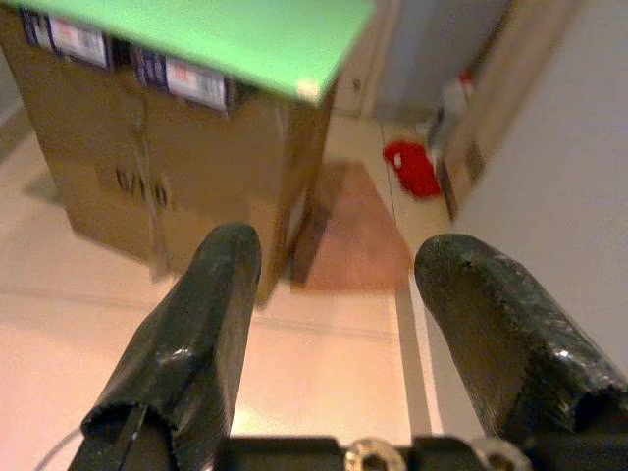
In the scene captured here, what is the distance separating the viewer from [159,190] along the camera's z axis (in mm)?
722

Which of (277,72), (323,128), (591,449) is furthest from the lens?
(323,128)

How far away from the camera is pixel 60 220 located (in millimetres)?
960

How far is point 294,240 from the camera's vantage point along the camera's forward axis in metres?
0.93

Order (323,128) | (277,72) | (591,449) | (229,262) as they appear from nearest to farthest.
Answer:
1. (591,449)
2. (229,262)
3. (277,72)
4. (323,128)

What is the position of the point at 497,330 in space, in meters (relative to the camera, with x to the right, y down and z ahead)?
(0.032, 0.017, 0.069)

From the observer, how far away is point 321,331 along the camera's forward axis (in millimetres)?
871

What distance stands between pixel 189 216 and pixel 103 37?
336 millimetres

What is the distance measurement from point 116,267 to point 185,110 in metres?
0.48

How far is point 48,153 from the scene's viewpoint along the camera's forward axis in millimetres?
784

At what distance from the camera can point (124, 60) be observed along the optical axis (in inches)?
19.57

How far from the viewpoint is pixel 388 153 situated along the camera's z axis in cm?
126.2

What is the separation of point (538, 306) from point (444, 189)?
1.16 meters

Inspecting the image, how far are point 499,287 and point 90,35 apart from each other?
564 mm

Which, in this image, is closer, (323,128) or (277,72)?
(277,72)

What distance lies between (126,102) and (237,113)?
0.19m

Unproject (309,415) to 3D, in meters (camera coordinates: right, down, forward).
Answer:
(-0.006, 0.354, 0.757)

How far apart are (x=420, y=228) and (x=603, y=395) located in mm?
1072

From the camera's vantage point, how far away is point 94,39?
48.1 cm

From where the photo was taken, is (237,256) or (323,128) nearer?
(237,256)

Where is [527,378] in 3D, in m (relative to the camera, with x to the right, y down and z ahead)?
(0.034, 0.024, 0.063)

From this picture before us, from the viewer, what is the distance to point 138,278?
88.1 cm

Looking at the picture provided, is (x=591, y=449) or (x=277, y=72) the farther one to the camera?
(x=277, y=72)
